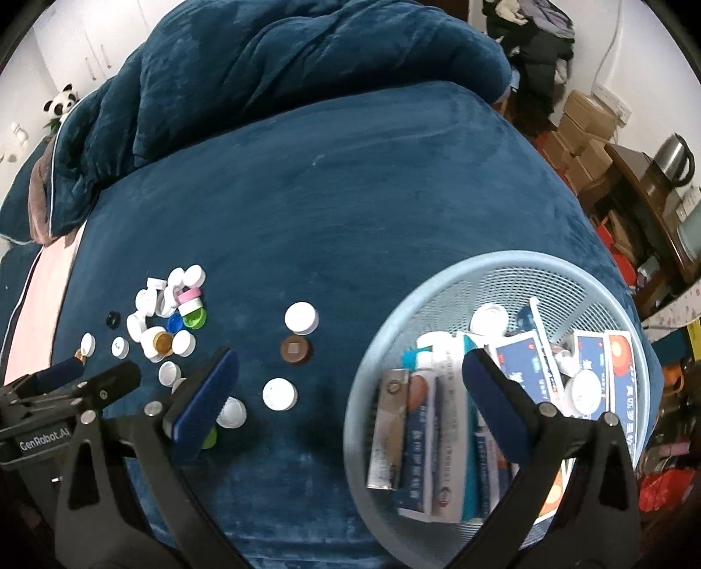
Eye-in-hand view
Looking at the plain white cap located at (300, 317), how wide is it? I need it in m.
around 0.030 m
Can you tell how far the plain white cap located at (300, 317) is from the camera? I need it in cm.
around 24.1 cm
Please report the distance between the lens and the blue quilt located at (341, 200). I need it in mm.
around 310 mm
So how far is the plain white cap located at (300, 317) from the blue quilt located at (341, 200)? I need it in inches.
around 5.9 in
